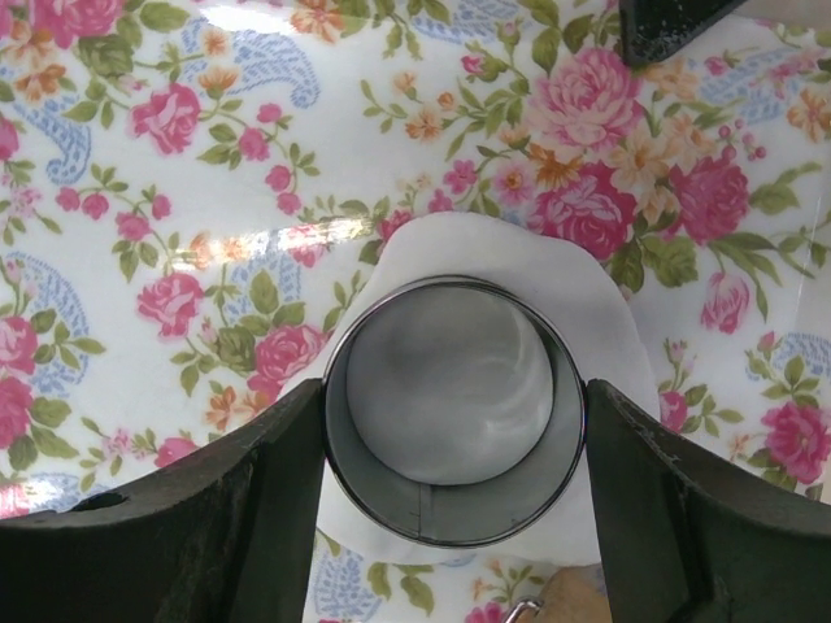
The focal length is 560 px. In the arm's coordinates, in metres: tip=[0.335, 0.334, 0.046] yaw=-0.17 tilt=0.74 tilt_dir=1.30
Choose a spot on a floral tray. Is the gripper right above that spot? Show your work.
Floral tray: pixel (190, 152)
Spot straight below the gripper: (455, 373)
Gap right in the picture ≈ -0.077 m
Gap up in the picture ≈ 0.065 m
Picture right, in the arm's axes = (cos(yaw), sin(yaw)) = (cos(-0.17), sin(-0.17)) = (0.986, -0.169)
Picture up, in the arm's axes = (-sin(yaw), cos(yaw)) = (0.169, 0.986)
Move = gap right * picture right + gap up * picture up = -0.077 * (0.986, -0.169) + 0.065 * (0.169, 0.986) = (-0.065, 0.077) m
Goal = tip + move = (0.335, 0.334) + (-0.065, 0.077) = (0.270, 0.411) m
Length of the move = sqrt((-0.065)^2 + 0.077^2) = 0.101 m
Lined up (within 0.02 m)? 0.101 >= 0.02, so no
